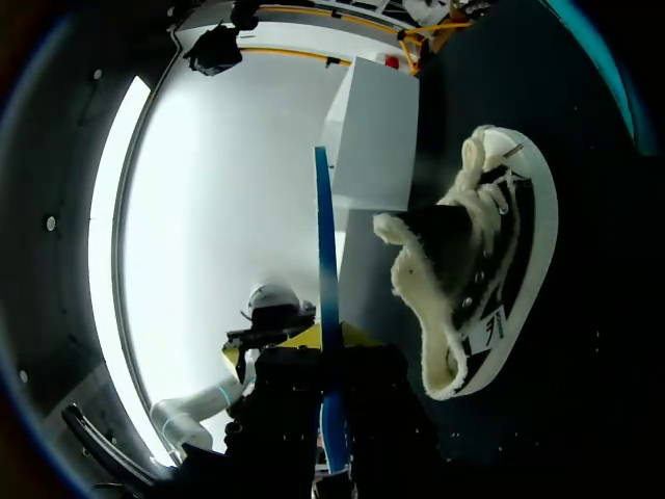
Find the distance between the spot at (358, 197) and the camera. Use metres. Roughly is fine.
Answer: 0.35 m.
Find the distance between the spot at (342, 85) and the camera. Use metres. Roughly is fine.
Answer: 0.43 m.
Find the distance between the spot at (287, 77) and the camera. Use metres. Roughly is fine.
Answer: 1.39 m.
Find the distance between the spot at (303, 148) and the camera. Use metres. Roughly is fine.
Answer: 1.52 m.
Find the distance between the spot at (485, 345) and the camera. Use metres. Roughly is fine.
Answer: 0.12 m.
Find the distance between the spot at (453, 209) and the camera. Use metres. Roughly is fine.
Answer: 0.13 m.
